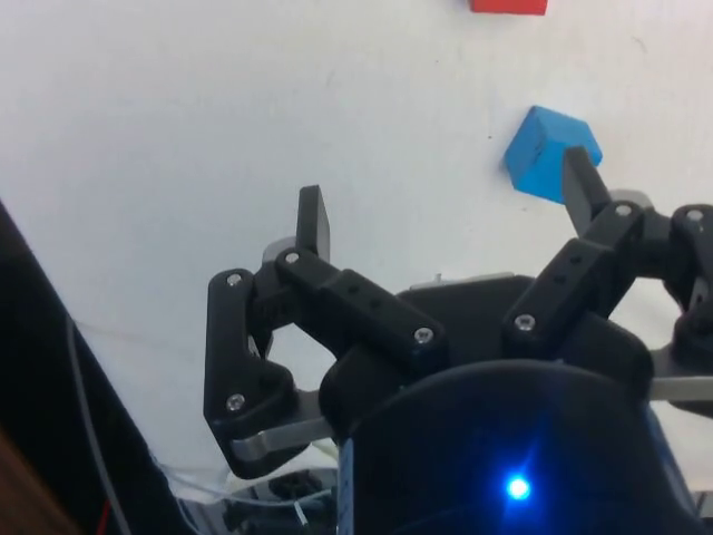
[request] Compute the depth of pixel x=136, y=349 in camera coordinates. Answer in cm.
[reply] approximately 72.1 cm
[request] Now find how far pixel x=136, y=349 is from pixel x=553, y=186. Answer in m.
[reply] approximately 0.458 m
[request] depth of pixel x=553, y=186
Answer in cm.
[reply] approximately 51.3 cm
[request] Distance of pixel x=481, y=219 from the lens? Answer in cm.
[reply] approximately 60.6 cm
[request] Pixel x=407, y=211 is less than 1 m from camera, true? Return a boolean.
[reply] true
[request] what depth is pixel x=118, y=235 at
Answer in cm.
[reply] approximately 61.9 cm
